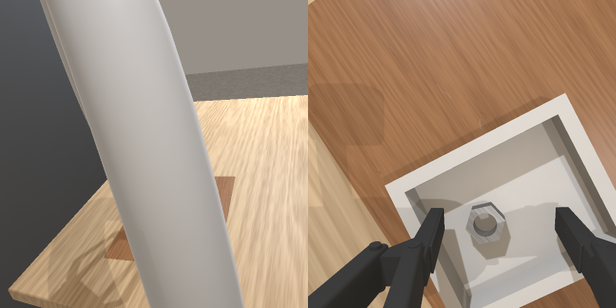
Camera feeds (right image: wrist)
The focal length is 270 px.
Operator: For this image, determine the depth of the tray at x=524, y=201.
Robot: About 15.4 centimetres.
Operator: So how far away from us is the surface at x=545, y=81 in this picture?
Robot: About 15.4 centimetres.
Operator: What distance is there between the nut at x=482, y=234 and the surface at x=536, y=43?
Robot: About 11.3 centimetres.
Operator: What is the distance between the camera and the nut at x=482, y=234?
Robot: About 15.0 centimetres.
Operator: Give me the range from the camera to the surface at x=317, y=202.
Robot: About 17.3 centimetres.
